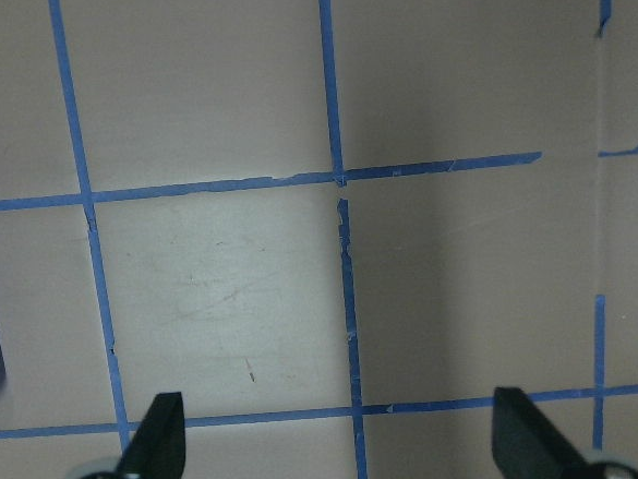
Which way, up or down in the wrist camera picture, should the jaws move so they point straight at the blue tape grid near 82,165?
up
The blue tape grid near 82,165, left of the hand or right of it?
left
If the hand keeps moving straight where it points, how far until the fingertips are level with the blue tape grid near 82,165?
32.1 centimeters
